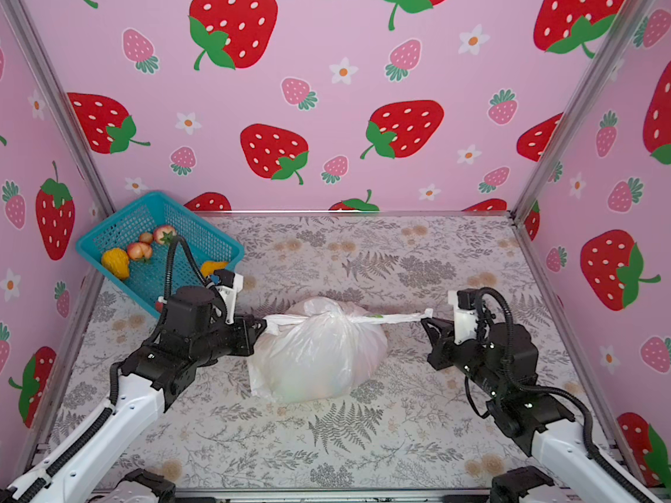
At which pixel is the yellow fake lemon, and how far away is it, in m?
(117, 260), 1.067 m
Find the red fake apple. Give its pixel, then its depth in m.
(144, 252), 1.097 m
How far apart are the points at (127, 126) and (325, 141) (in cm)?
49.5
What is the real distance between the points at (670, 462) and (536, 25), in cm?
87.5
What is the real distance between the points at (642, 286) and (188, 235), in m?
1.010
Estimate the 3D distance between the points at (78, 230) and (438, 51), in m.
0.949
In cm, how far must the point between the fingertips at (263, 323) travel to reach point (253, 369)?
10.7
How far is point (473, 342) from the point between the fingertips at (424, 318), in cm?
12.0
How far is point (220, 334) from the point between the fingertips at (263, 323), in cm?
13.1
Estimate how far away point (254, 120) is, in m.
1.056
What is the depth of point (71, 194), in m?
1.062
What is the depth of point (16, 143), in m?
0.827
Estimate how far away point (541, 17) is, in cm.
86.7
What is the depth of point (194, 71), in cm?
95.5
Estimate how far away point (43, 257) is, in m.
0.969
